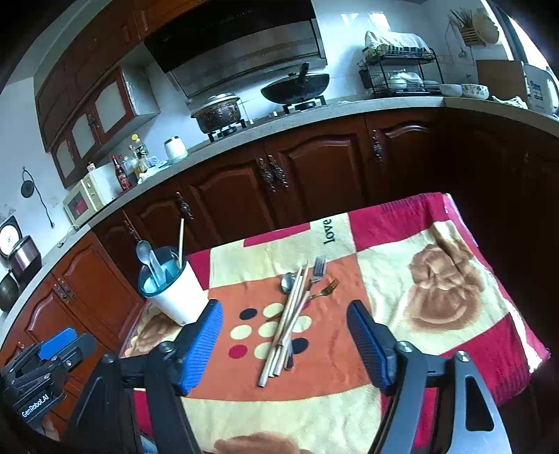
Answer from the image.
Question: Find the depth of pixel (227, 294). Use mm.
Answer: About 451 mm.

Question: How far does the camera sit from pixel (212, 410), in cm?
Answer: About 24.1 cm.

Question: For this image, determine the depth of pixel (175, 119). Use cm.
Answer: About 111.9 cm.

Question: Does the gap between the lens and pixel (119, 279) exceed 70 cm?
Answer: Yes.

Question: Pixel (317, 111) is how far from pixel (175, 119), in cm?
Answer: About 103.5 cm.

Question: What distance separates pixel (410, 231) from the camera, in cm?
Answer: About 39.5 cm.

